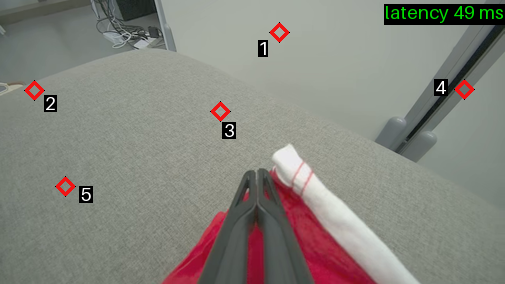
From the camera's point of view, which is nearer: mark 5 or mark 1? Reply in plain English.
Mark 5 and mark 1 differ in depth, and the closer of them is mark 5.
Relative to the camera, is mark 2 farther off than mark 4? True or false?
False
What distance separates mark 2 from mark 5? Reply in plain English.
The actual distance between mark 2 and mark 5 is close to 25.1 centimeters.
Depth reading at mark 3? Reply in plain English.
Mark 3 is at a depth of 25.4 centimeters.
